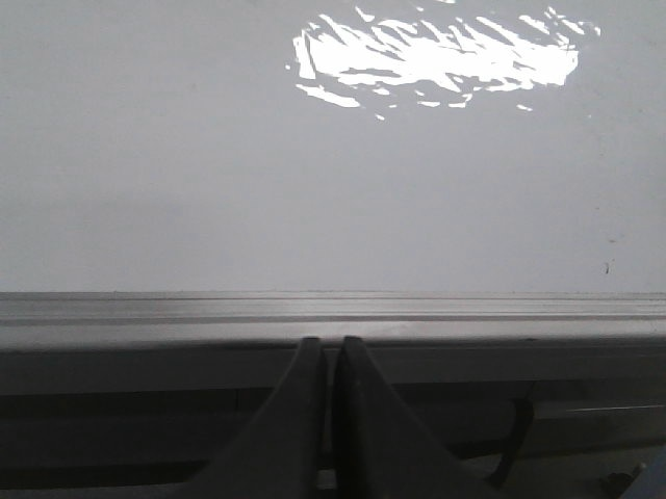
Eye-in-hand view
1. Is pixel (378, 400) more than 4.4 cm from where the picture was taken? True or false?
true
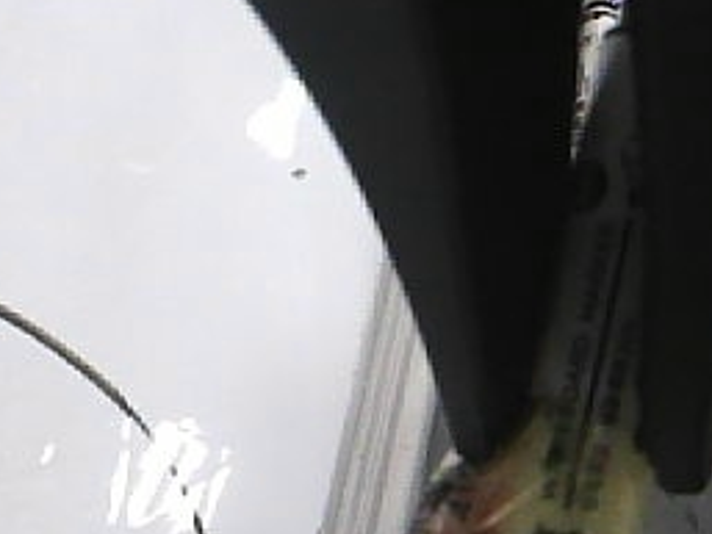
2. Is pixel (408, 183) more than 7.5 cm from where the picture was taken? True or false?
true
